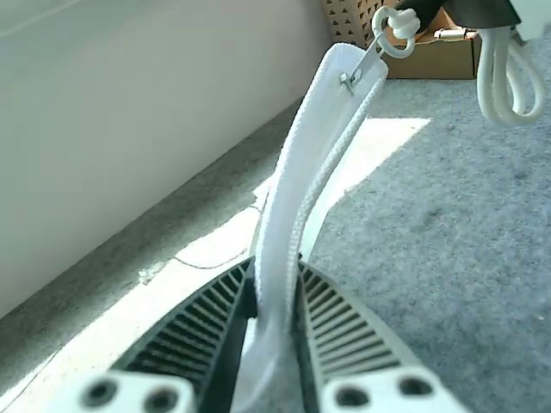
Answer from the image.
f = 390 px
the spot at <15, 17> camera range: 36.8 centimeters.
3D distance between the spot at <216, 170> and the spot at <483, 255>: 34.7 centimeters.
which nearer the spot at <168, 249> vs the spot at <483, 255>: The spot at <483, 255>.
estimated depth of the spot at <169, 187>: 51.7 centimeters.
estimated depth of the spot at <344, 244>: 33.1 centimeters.
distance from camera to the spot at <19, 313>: 43.3 centimeters.
